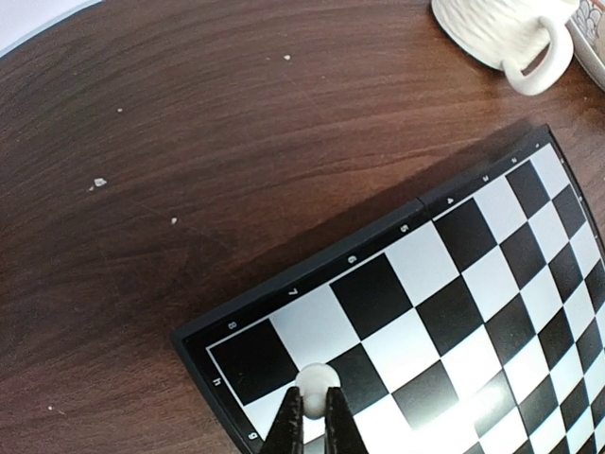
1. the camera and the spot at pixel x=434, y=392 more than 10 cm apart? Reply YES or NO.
YES
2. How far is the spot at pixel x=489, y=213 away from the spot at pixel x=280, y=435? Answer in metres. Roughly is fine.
Straight line: 0.16 m.
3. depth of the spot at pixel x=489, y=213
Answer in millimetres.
Its depth is about 163 mm.
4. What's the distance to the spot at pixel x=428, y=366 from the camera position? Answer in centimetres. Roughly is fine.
It's about 14 cm away.
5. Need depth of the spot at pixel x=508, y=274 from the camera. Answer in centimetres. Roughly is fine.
That's 16 cm.
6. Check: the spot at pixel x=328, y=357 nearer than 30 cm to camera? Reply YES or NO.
YES
